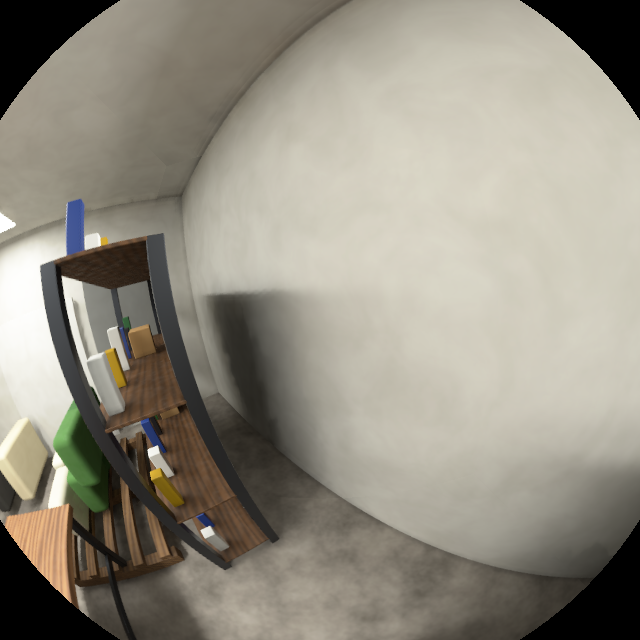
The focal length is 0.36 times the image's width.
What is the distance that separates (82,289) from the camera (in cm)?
181.9

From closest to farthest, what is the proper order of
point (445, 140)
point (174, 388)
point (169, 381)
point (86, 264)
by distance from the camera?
point (445, 140) < point (86, 264) < point (174, 388) < point (169, 381)

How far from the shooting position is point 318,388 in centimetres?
122.5

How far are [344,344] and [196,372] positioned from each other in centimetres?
303.9

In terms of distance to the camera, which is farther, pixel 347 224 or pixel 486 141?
pixel 347 224

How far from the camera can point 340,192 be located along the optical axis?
78.4 cm

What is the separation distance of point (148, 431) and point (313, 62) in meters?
2.315

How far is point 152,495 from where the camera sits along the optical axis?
57.9 centimetres

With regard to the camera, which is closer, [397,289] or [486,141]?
[486,141]

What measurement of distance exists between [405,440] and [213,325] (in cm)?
235.0

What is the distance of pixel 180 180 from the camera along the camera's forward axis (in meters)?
2.160

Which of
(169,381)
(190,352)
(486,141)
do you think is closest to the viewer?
(486,141)

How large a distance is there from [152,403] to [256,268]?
99.4cm

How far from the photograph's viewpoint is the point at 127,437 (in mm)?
2084

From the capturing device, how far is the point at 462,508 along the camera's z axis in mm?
665

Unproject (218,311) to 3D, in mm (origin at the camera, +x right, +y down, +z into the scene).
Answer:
(-1051, -88, 2195)

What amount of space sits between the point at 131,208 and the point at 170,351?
3.103 metres

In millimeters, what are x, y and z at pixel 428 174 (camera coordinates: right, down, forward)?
(327, -438, 533)

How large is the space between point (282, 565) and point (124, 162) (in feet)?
11.920

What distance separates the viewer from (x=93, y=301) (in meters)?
1.906

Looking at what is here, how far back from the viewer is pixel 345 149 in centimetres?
70.0

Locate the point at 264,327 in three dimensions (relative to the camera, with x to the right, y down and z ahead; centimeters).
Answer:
(-37.4, 5.0, 149.9)

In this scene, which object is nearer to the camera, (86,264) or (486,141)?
(486,141)
